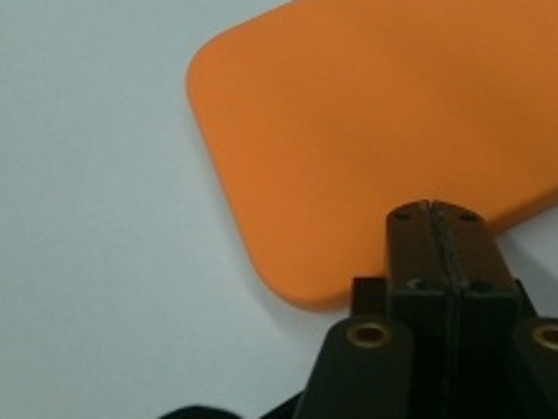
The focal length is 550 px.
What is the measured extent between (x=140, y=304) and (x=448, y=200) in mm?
72

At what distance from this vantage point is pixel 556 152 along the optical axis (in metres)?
0.09

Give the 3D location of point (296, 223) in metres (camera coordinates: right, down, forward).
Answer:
(0.004, 0.003, 0.102)

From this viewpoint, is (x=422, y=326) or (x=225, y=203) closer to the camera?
(x=422, y=326)

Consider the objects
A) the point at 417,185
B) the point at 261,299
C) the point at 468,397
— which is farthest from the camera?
the point at 261,299

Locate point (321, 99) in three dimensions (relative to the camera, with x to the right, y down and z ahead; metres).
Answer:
(0.009, -0.023, 0.115)

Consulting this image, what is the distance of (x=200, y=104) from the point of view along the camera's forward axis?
123 mm

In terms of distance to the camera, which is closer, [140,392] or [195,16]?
[140,392]

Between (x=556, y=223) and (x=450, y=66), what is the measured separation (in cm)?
3.9

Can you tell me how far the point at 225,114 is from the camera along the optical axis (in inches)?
4.71

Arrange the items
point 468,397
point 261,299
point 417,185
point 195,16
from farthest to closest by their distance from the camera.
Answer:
point 195,16 → point 261,299 → point 417,185 → point 468,397

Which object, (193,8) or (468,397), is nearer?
(468,397)

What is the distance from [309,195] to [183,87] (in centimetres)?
6.3

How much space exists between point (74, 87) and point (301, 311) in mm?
96

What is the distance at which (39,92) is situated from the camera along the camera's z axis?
0.16 metres

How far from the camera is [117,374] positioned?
123 millimetres

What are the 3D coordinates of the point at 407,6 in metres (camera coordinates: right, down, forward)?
(0.029, -0.046, 0.121)

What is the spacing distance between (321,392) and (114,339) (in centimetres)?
7.8

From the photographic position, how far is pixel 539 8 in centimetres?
11.1

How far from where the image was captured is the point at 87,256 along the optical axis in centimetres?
13.7

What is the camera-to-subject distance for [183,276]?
5.04 inches

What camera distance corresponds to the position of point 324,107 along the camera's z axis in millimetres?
113
